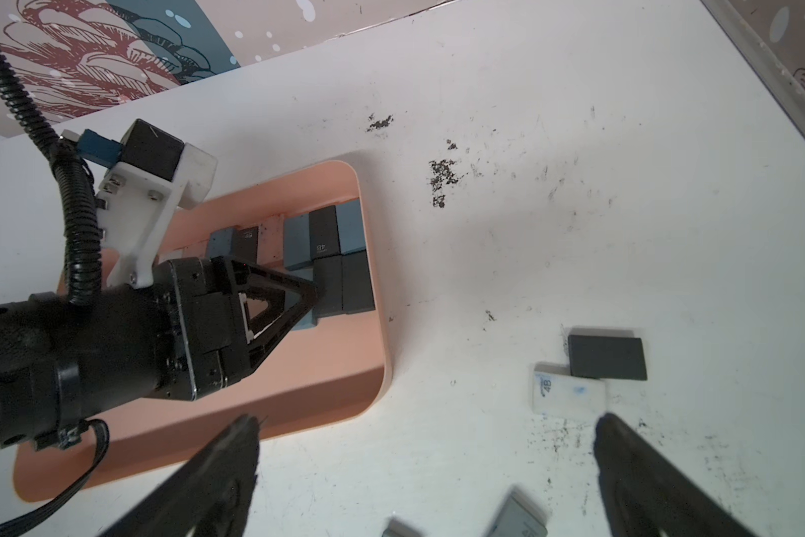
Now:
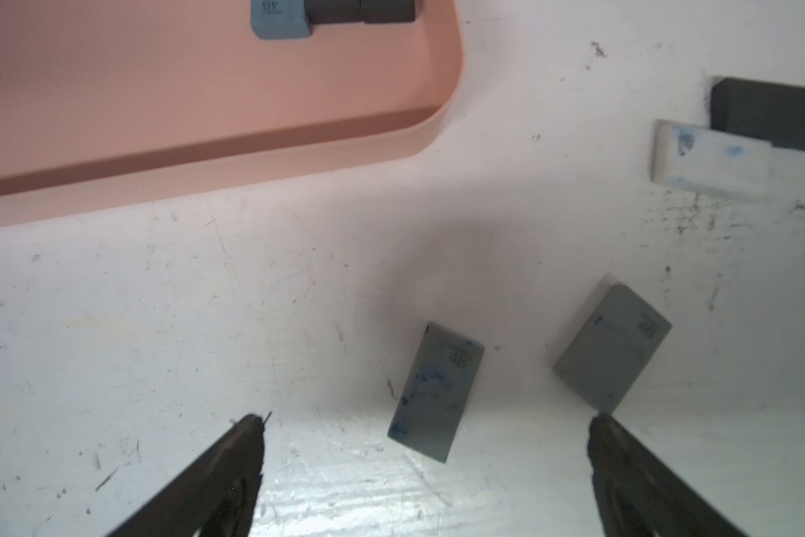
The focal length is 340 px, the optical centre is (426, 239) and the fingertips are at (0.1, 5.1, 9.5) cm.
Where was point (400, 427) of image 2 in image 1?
out of view
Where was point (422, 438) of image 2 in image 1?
out of view
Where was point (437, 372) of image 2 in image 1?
out of view
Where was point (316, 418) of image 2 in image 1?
out of view
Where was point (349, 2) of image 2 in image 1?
[336, 307]
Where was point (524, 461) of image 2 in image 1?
out of view
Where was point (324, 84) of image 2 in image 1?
[324, 357]
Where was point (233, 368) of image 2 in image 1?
out of view
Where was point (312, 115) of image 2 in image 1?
[316, 378]
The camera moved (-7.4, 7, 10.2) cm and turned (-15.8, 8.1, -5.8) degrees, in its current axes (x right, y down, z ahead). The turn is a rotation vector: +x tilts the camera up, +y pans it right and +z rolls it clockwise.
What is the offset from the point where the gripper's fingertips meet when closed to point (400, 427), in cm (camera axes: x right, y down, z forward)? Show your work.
Match in image 1: out of view, so can't triangulate
Depth by eye ~ 13.4 cm
Right of the camera ~ -1.0 cm
Down from the camera ~ 6.9 cm
Offset = (right, down, depth) - fingertips = (-1.0, 6.9, 13.4) - (0.1, 5.1, 9.5) = (-1.1, 1.8, 3.9) cm
Is that point where the fingertips would close? no
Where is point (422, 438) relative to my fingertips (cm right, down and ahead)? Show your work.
Match in image 1: out of view, so can't triangulate
Depth by eye ~ 13.3 cm
Right of the camera ~ -0.2 cm
Down from the camera ~ 7.3 cm
Offset = (right, down, depth) - fingertips = (-0.2, 7.3, 13.3) - (0.1, 5.1, 9.5) = (-0.3, 2.2, 3.8) cm
Is that point where the fingertips would close? no
